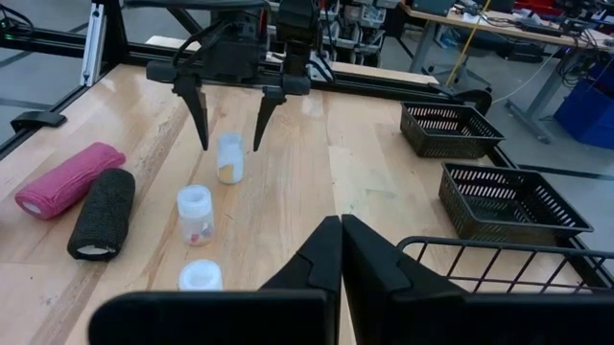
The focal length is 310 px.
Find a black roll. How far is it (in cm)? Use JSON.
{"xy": [102, 213], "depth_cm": 30.2}
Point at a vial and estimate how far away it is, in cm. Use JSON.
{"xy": [228, 157], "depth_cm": 38.3}
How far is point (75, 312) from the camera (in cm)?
26.1
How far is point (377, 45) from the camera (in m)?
2.17
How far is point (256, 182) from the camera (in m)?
0.42
